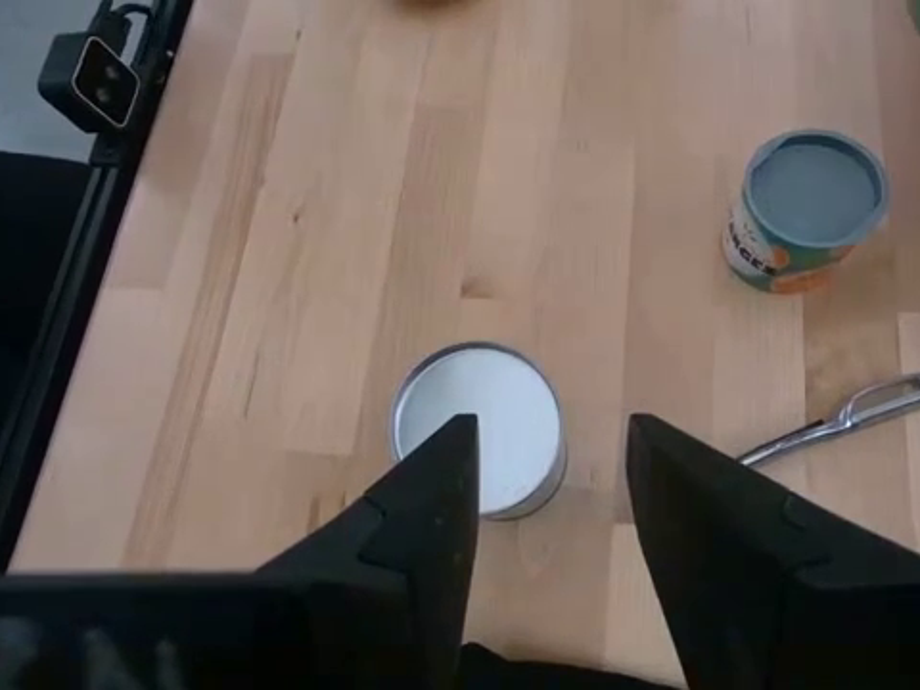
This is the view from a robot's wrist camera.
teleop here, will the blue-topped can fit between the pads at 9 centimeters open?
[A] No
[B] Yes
[B] Yes
